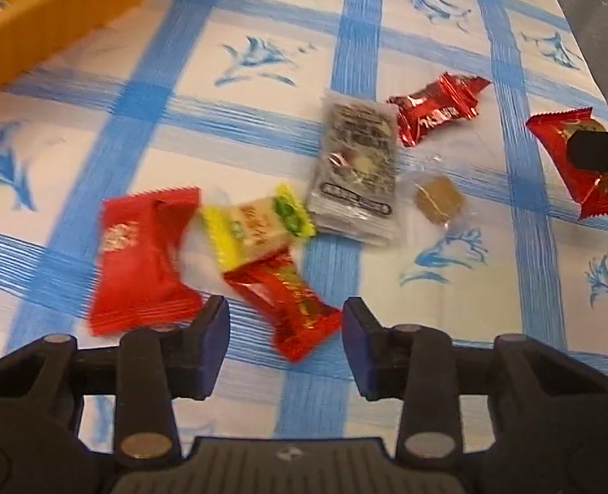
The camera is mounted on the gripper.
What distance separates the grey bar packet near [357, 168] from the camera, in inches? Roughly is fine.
roughly 9 in

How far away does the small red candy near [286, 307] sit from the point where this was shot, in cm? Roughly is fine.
roughly 20 cm

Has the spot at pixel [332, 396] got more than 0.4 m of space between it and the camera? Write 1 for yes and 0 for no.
0

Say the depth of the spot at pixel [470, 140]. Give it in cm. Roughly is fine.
roughly 28 cm

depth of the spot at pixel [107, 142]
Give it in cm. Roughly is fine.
roughly 23 cm

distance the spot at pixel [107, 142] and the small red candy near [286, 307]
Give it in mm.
roughly 128 mm

